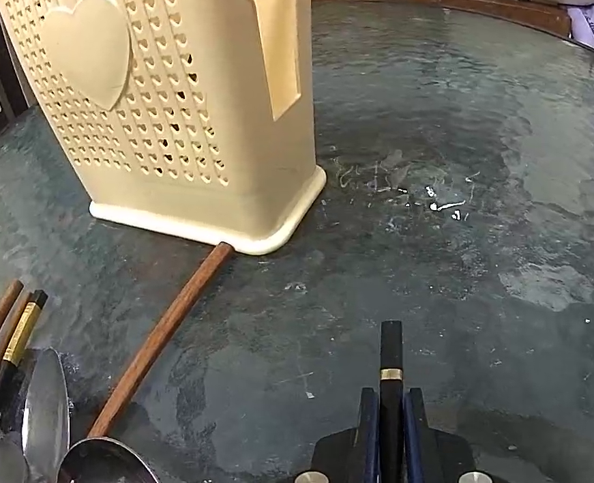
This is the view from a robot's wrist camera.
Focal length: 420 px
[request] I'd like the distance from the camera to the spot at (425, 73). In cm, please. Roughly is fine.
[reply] 30cm from the camera.
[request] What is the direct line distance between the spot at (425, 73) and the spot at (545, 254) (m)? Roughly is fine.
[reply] Estimated: 0.20m.
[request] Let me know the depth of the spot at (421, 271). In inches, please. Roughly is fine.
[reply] I'd say 6in.
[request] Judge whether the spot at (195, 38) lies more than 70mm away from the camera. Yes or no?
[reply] yes
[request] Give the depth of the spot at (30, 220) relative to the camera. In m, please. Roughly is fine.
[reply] It's roughly 0.25m from the lens.
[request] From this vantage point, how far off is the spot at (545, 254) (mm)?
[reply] About 158mm from the camera.
